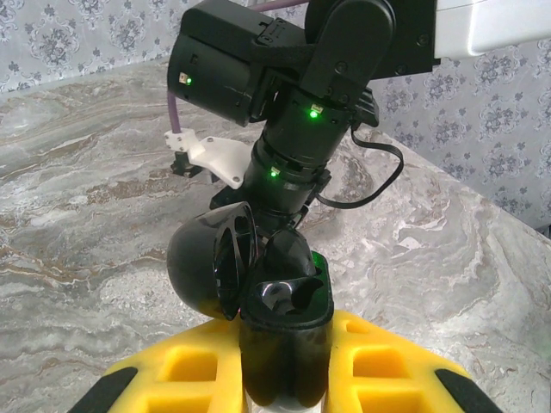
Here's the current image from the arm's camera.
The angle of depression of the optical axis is 45°.
